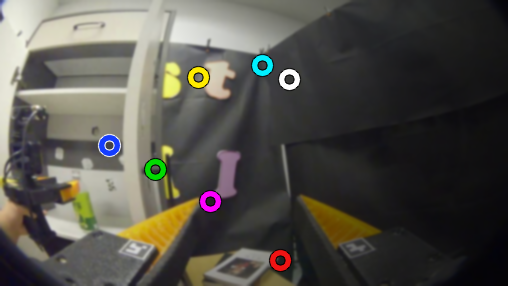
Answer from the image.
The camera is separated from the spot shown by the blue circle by 0.497 meters.
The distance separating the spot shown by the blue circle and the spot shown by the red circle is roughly 1.173 meters.
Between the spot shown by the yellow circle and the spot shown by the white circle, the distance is 0.518 meters.
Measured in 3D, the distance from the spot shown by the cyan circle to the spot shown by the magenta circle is 1.025 meters.
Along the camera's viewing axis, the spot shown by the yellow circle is 0.986 meters out.
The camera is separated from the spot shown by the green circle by 0.194 meters.
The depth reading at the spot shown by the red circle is 0.986 meters.
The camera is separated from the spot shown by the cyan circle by 1.190 meters.
